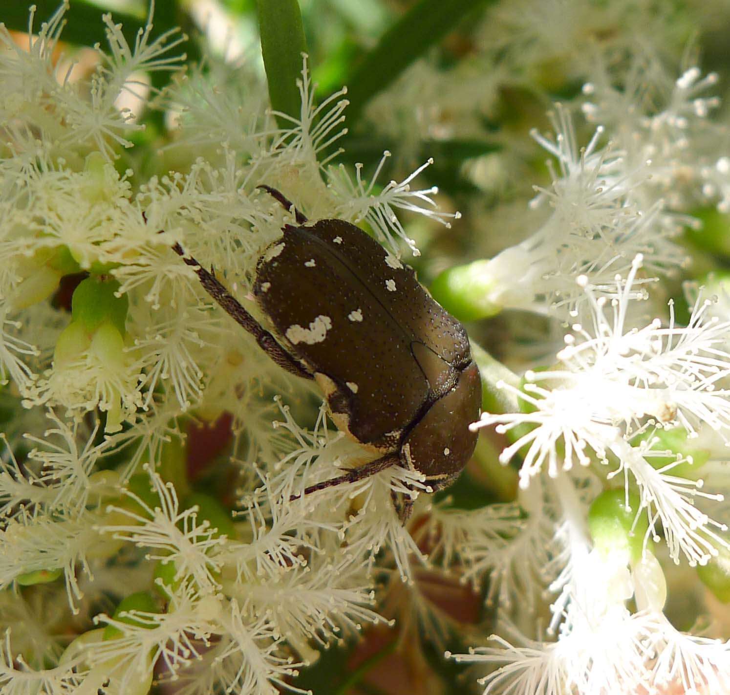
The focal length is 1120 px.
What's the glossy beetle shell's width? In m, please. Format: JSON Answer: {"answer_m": 0.007}
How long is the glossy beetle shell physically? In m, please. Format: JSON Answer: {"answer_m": 0.014}
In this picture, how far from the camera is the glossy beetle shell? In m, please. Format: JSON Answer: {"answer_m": 0.053}
